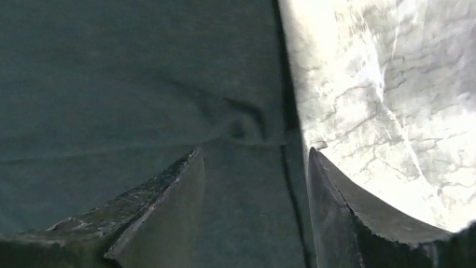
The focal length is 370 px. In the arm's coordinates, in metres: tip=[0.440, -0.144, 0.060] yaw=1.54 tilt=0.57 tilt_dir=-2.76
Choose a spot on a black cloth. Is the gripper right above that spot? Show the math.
Black cloth: at (120, 54)
Spot straight below the gripper: (274, 127)
Offset right in the image ~ -0.079 m
Offset up in the image ~ 0.032 m
Image right, in the arm's axes = (cos(yaw), sin(yaw)) = (cos(1.54), sin(1.54)) = (0.031, 1.000)
Image up, in the arm's axes = (-sin(yaw), cos(yaw)) = (-1.000, 0.031)
Move = offset right * image right + offset up * image up = -0.079 * (0.031, 1.000) + 0.032 * (-1.000, 0.031) = (-0.034, -0.078) m
Target = tip + move = (0.440, -0.144) + (-0.034, -0.078) = (0.406, -0.222) m
Length of the move = sqrt((-0.034)**2 + (-0.078)**2) = 0.085 m
Lined up (within 0.02 m)? 0.085 >= 0.02, so no
